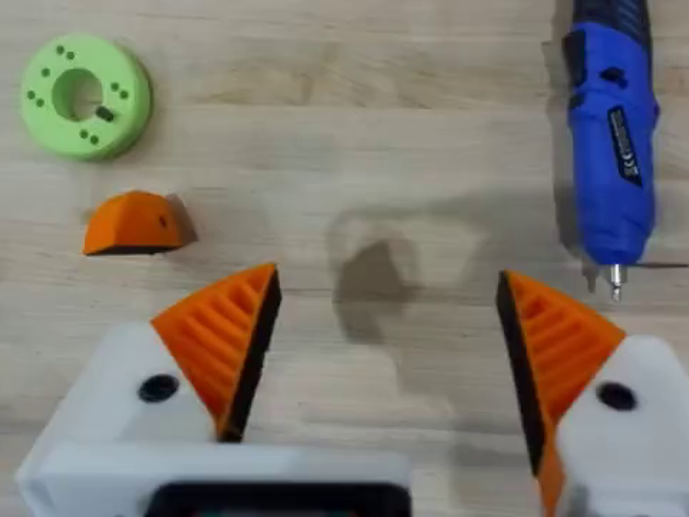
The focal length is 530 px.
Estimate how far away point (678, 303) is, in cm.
36.0
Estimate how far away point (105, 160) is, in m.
0.390
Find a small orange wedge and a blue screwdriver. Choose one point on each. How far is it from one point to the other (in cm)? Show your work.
Small orange wedge: pixel (131, 224), depth ≈ 32.1 cm
Blue screwdriver: pixel (612, 122), depth ≈ 32.3 cm
Offset across the image ≈ 30.1 cm
Depth offset = 32.3 - 32.1 = 0.2 cm
Distance = √(offset across the image² + depth offset²) = √(30.1² + 0.2²) = 30.1 cm
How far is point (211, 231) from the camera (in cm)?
38.4
